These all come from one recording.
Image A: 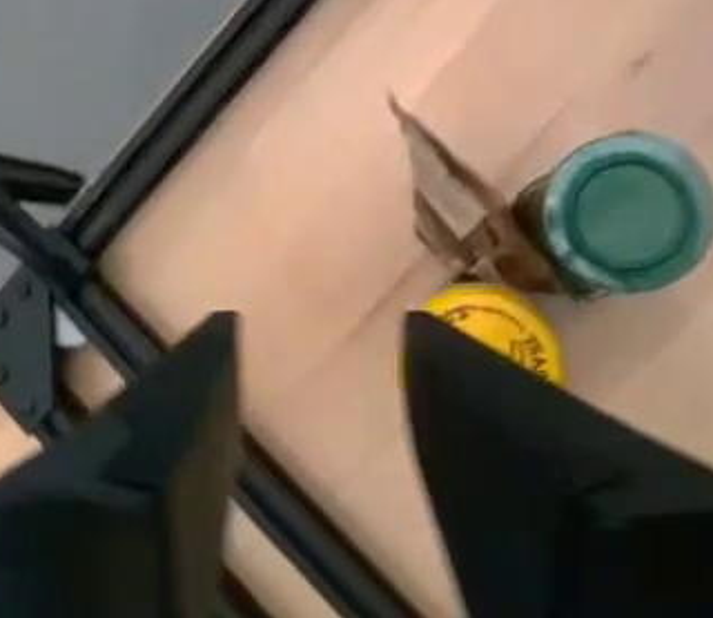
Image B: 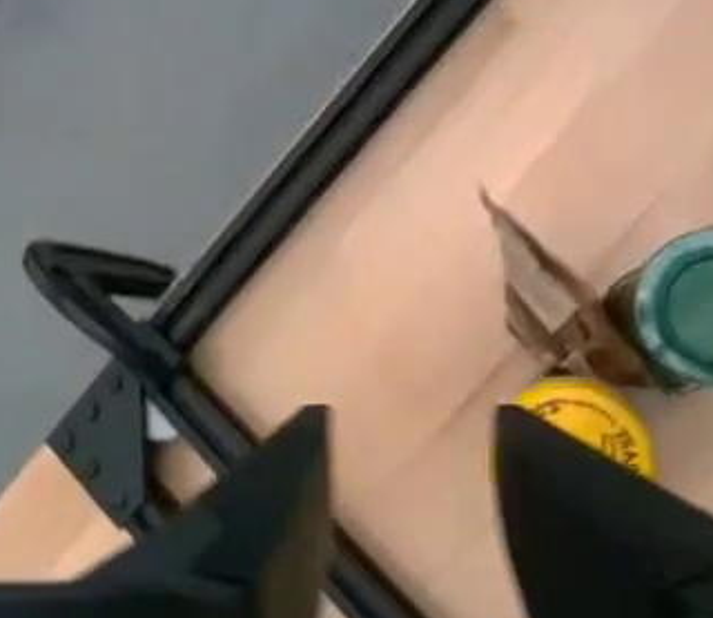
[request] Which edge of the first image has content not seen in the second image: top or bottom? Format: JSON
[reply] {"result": "bottom"}
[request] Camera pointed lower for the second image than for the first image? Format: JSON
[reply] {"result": "no"}
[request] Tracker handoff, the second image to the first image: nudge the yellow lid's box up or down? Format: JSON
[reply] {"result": "up"}
